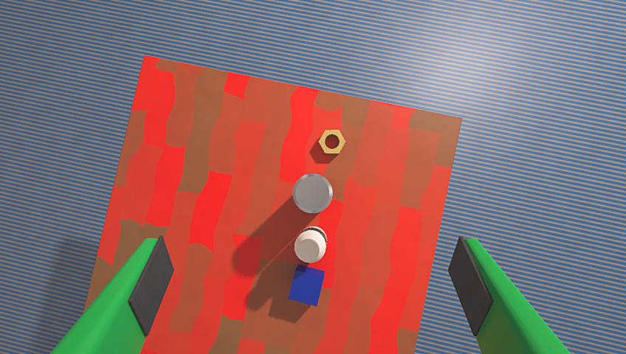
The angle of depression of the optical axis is 86 degrees.
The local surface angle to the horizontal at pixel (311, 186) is 0 degrees.
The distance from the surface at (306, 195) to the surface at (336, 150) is 14.2 centimeters.
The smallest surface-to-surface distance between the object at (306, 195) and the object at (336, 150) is 4.1 centimeters.
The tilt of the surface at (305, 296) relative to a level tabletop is 0 degrees.
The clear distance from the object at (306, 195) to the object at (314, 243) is 2.9 centimeters.
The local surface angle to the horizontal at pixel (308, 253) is 0 degrees.
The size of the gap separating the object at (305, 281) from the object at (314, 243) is 2.2 centimeters.
